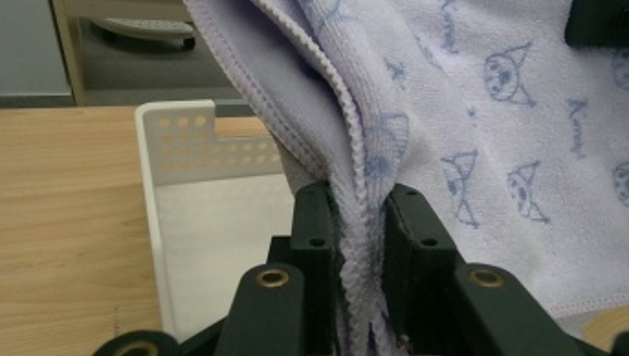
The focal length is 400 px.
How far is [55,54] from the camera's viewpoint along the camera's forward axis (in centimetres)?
121.1

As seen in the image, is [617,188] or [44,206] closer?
[617,188]

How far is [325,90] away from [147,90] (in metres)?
1.579

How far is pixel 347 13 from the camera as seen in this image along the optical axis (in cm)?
10.4

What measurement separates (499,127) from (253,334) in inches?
6.03

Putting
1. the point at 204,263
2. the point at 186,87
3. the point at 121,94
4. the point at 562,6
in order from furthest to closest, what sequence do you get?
the point at 186,87
the point at 121,94
the point at 204,263
the point at 562,6

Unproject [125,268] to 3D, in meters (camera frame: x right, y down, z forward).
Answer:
(-0.144, 0.069, 0.300)

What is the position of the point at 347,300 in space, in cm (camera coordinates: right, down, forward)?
(0.8, 2.8, 9.1)

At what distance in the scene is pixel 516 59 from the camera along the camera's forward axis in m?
0.177

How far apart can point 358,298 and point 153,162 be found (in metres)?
0.305

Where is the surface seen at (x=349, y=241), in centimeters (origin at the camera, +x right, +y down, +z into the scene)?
(0.8, 1.5, 9.2)

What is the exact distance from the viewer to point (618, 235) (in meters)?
0.181

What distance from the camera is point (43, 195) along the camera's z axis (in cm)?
33.7

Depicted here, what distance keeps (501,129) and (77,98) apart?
1.470 metres

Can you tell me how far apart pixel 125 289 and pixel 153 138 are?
125mm

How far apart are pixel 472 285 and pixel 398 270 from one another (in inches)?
0.70

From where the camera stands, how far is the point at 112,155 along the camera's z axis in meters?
0.391

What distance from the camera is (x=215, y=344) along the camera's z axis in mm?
67

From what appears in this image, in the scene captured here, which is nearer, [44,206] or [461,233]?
[461,233]

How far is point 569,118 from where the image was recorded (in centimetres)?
18.2

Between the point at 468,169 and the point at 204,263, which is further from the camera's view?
the point at 204,263

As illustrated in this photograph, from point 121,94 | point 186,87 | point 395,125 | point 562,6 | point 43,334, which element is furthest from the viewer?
point 186,87

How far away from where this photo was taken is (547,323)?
0.191 ft
